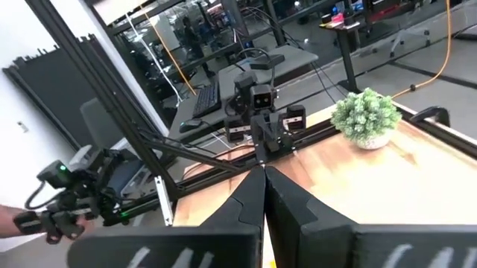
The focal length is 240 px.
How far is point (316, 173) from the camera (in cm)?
62.9
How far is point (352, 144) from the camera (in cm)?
66.5
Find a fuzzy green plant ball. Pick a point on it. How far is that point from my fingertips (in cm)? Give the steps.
Where the fingertips would meet: pixel (266, 174), depth ≈ 10.9 cm
Fuzzy green plant ball: pixel (367, 115), depth ≈ 56.1 cm
Ahead = object depth - fingertip depth = 56.1 - 10.9 = 45.2 cm
Right of the fingertips ≈ 27.8 cm
Down from the fingertips ≈ -6.0 cm
Distance = √(ahead² + right² + down²) = √(45.2² + 27.8² + (-6.0)²) = 53.4 cm
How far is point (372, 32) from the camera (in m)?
3.312
